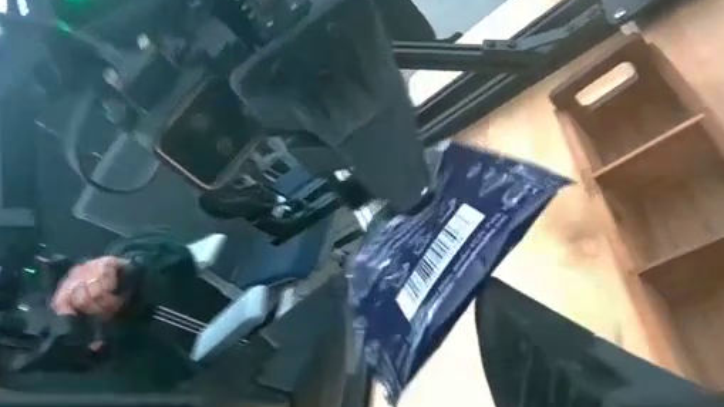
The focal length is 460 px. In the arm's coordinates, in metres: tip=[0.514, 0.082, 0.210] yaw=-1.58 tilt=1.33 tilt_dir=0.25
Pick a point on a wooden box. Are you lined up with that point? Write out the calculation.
Wooden box: at (721, 259)
Spot straight below the gripper: (435, 314)
Gap right in the picture ~ 0.056 m
Gap up in the picture ~ 0.095 m
Picture right, in the arm's axes = (cos(yaw), sin(yaw)) = (cos(-1.58), sin(-1.58)) = (-0.009, -1.000)
Picture up, in the arm's axes = (-sin(yaw), cos(yaw)) = (1.000, -0.009)
Move = gap right * picture right + gap up * picture up = 0.056 * (-0.009, -1.000) + 0.095 * (1.000, -0.009) = (0.094, -0.057) m
Target = tip + move = (0.514, 0.082) + (0.094, -0.057) = (0.608, 0.025) m
Distance to move = sqrt(0.094**2 + (-0.057)**2) = 0.110 m
Lined up (within 0.02 m)? 0.110 >= 0.02, so no
